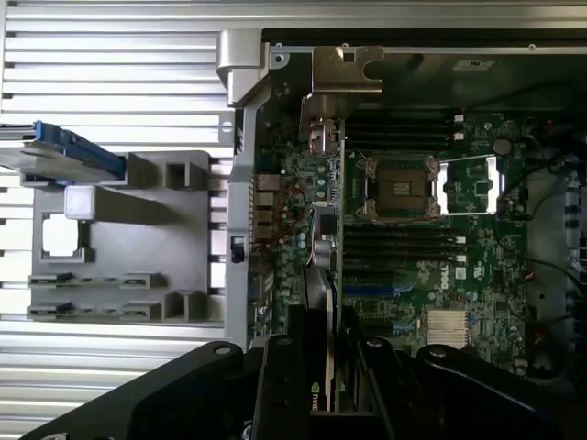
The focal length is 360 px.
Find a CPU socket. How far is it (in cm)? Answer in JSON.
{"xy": [400, 192], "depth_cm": 40.8}
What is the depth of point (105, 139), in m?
0.449
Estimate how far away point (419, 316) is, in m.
0.403
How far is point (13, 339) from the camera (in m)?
0.447
